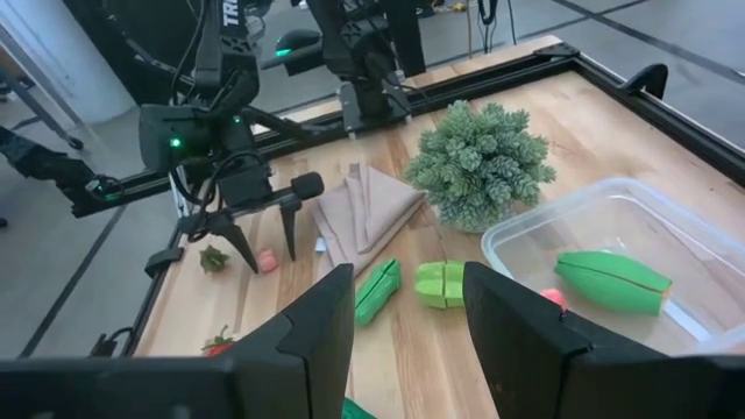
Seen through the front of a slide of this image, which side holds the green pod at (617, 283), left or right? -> Right
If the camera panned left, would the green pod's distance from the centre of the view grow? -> Yes
